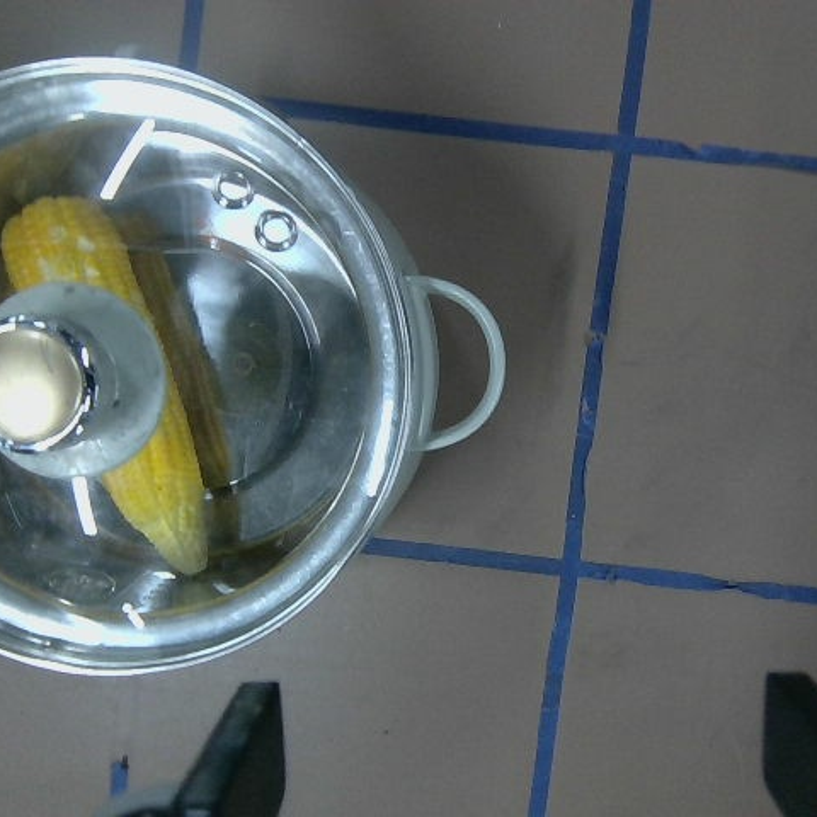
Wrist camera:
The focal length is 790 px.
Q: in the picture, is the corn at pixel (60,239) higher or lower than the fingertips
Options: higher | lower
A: higher
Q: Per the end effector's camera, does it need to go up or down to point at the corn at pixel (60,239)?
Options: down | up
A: up
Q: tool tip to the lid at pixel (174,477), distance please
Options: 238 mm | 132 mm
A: 238 mm
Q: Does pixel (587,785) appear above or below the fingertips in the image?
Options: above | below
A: below
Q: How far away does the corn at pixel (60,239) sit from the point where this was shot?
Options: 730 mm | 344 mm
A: 344 mm
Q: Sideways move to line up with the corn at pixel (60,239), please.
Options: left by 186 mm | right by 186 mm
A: left by 186 mm
